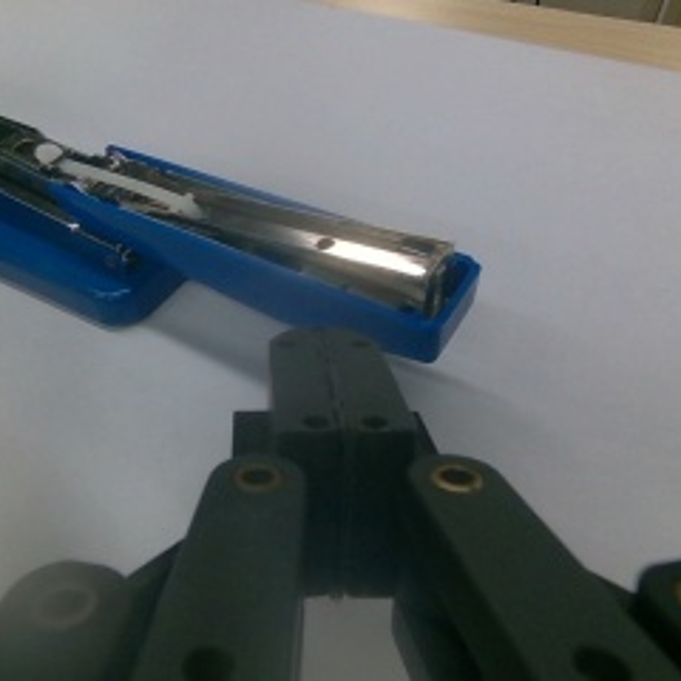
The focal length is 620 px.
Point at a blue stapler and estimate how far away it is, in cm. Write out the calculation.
Location: (95, 228)
Opposite edges: (127, 320), (177, 167)
Size in the image = √((177 - 127)² + (320 - 167)²) = 161 px
Physical size ≈ 4.4 cm
Distance = focal length × physical size / size in the image = 620 × 4.4 / 161 = 16.9 cm
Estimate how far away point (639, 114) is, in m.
0.23
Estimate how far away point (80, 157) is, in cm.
17.8
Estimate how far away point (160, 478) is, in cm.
14.2
